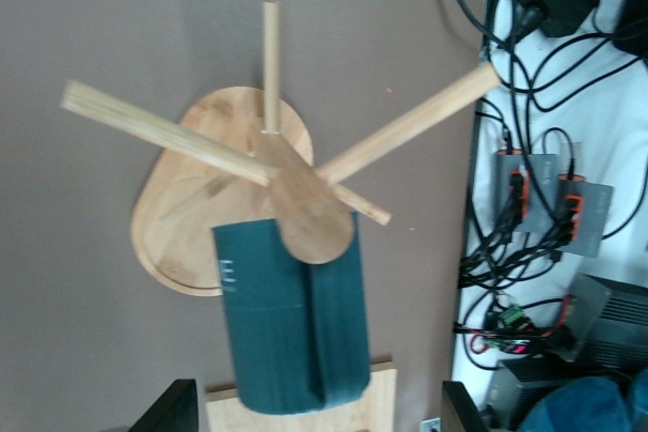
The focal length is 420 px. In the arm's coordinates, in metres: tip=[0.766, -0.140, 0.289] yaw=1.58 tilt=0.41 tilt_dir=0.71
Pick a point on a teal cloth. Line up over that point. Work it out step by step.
Teal cloth: pixel (290, 313)
Going straight down, the gripper lands at: (307, 368)
Error right in the image ≈ -0.004 m
Error up in the image ≈ 0.022 m
Image right, in the arm's axes = (cos(yaw), sin(yaw)) = (cos(1.58), sin(1.58)) = (-0.009, 1.000)
Image up, in the arm's axes = (-sin(yaw), cos(yaw)) = (-1.000, -0.009)
Move = error right × image right + error up × image up = -0.004 × (-0.009, 1.000) + 0.022 × (-1.000, -0.009) = (-0.022, -0.004) m
New position = tip + move = (0.766, -0.140) + (-0.022, -0.004) = (0.744, -0.144) m
Length of the move = √((-0.022)² + (-0.004)²) = 0.022 m
Lined up before the move (within 0.02 m)? 0.022 ≥ 0.02, so no
